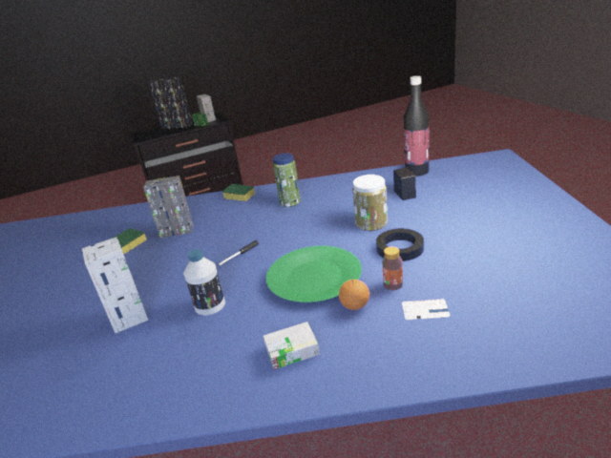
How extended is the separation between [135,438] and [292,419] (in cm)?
26.1

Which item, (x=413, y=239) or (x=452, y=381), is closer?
(x=452, y=381)

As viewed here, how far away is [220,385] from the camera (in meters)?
0.85

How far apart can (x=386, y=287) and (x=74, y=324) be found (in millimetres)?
701

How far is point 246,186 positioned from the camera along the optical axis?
5.061 ft

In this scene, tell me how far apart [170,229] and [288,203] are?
0.35 meters

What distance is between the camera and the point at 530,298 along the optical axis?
3.101 feet

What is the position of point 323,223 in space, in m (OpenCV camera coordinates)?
(0.049, -0.015, 1.319)

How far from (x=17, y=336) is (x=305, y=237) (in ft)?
2.33

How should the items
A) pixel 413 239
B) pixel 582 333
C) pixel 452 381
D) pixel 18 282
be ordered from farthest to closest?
pixel 18 282 → pixel 413 239 → pixel 582 333 → pixel 452 381

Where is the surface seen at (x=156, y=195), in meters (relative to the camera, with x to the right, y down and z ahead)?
(-0.413, -0.094, 1.305)

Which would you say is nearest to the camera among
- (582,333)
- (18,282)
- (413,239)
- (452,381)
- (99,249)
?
(452,381)

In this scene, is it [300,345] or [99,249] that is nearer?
[300,345]

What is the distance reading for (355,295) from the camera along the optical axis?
3.114 ft

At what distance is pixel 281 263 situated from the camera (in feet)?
3.75

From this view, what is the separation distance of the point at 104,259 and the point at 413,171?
964 millimetres

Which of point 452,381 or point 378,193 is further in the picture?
point 378,193

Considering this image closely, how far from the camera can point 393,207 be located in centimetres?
134.8

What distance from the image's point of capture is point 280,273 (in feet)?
3.66

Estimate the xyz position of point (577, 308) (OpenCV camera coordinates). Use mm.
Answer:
(519, 152, 903)

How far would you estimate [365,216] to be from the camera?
122.5cm

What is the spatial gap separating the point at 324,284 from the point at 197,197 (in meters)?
0.70

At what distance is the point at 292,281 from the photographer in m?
1.09
